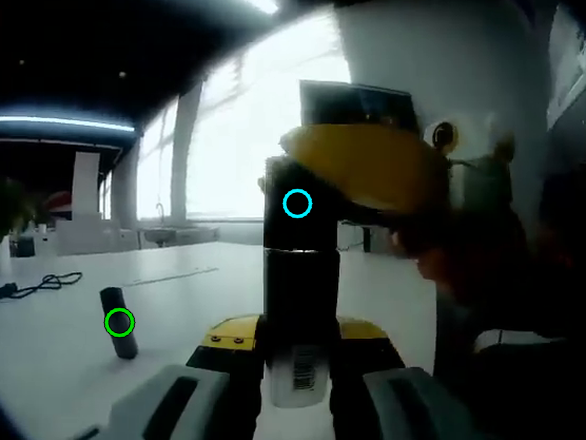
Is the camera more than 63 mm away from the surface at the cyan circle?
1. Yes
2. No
1. Yes
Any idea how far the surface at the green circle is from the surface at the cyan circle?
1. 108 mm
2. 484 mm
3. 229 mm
3. 229 mm
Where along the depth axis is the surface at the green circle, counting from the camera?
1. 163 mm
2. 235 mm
1. 163 mm
